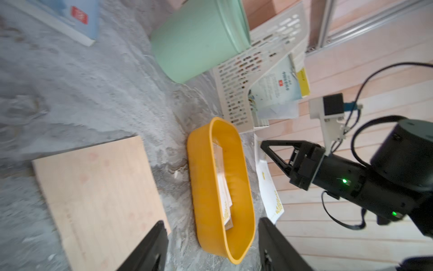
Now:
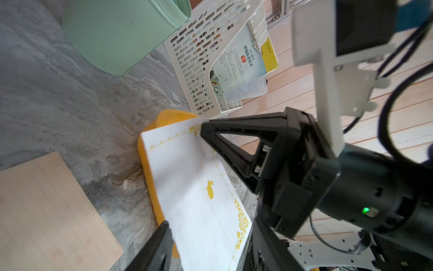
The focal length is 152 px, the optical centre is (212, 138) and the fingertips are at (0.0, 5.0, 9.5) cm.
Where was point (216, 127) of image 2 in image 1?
[270, 142]
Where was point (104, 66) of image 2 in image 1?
[173, 74]
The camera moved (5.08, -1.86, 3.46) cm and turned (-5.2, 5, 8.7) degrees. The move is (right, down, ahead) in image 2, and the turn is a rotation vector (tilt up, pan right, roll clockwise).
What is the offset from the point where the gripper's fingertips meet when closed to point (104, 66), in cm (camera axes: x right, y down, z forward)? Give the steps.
Same point in image 1: (173, 74)
Lens distortion: small
Without the rotation = (173, 74) rotated by (5.2, -5, -8.7) degrees = (145, 63)
Parallax in x = 145 - 104 = 41 px
Pixels from centre = 145 - 212 = -67 px
Depth = (focal length × move right - pixels from centre × move ahead) / parallax = (152 × 5.08 - (-67) × 3.46) / 41 = (772.16 - (-231.82)) / 41 = 1003.98 / 41 = 24.5 cm
Right of the camera ≈ -17.5 cm
Down from the camera ≈ -11.0 cm
From the fingertips = (right, down, depth) - fingertips = (-17.5, -11.0, 24.5) - (0.0, 5.0, 9.5) = (-17.5, -16.0, 15.0) cm
Between the fingers? no
